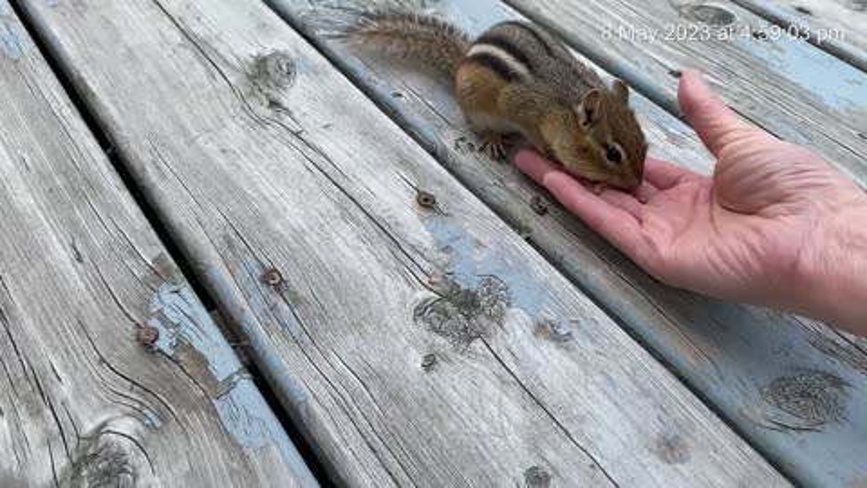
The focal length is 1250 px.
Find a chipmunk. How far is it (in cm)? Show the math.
Location: (522, 91)
Opposite edges: (371, 15), (642, 156)
Size in the image = √((642 − 371)² + (156 − 15)²) = 305 px
Real size ≈ 16.7 cm
Depth = focal length × real size / size in the image = 1250 × 16.7 / 305 = 68.4 cm
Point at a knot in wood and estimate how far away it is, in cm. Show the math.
Location: (466, 311)
Opposite edges: (425, 324), (508, 297)
Size in the image = √((508 − 425)² + (324 − 297)²) = 87 px
Real size ≈ 3.9 cm
Depth = focal length × real size / size in the image = 1250 × 3.9 / 87 = 56.0 cm
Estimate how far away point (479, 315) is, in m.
0.55
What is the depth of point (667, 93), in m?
0.68
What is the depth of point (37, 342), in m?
0.53
